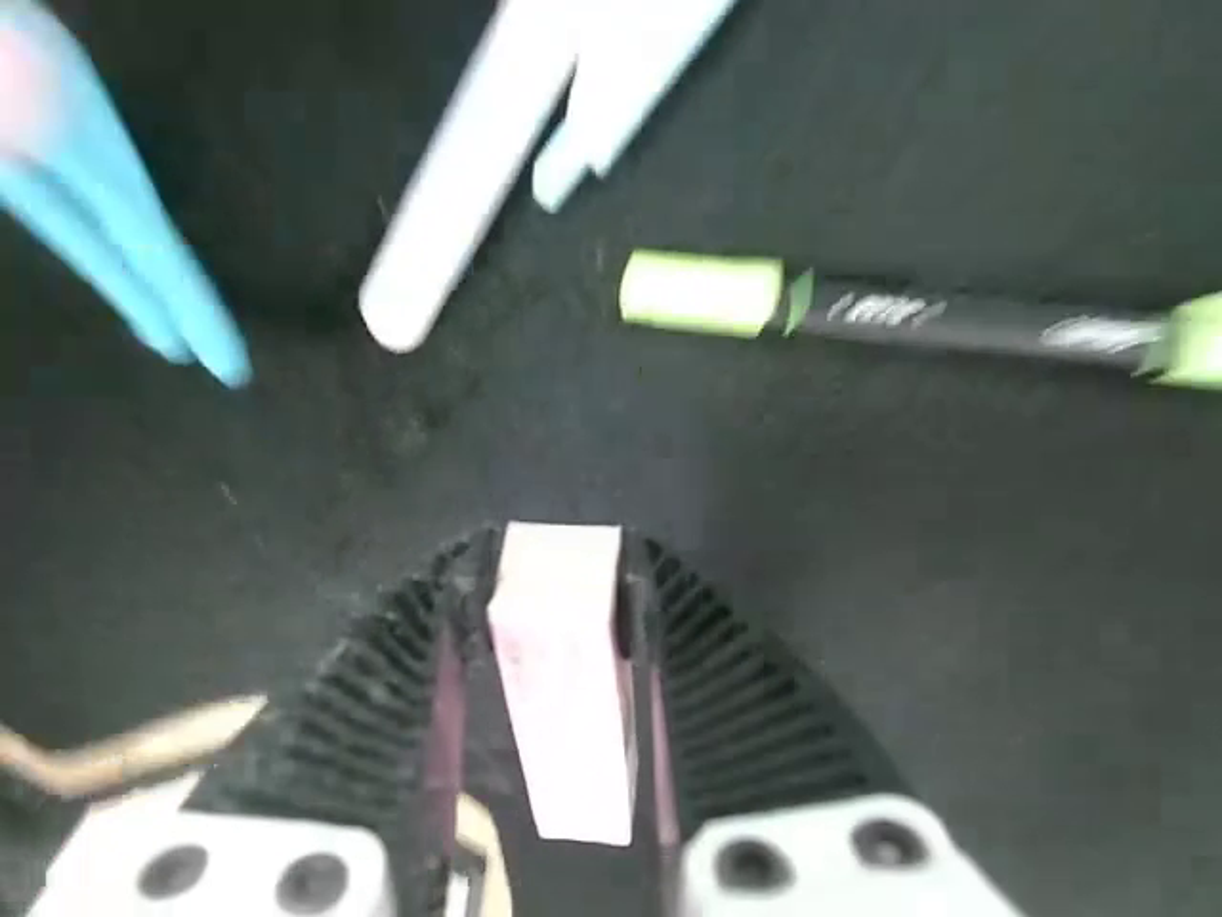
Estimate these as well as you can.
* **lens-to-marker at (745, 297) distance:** 0.148 metres.
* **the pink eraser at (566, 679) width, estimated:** 0.019 metres.
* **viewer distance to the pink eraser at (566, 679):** 0.127 metres.
